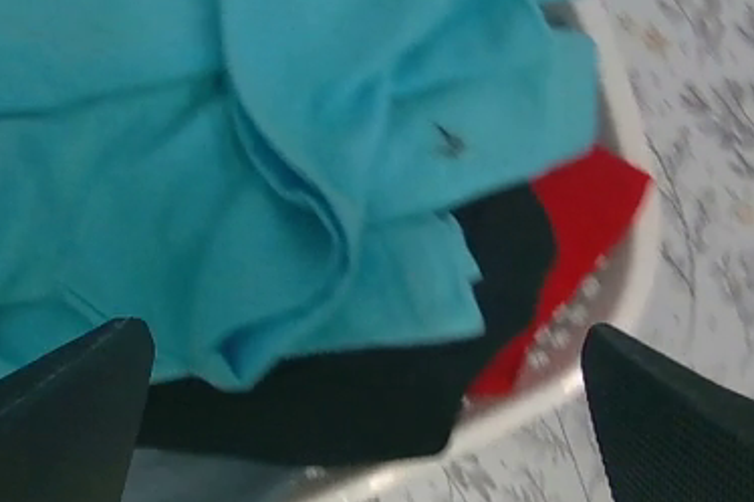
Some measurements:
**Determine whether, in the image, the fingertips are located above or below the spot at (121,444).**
above

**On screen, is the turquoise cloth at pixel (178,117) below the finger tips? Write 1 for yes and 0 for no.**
0

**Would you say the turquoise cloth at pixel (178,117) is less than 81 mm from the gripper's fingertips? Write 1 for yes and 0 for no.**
0

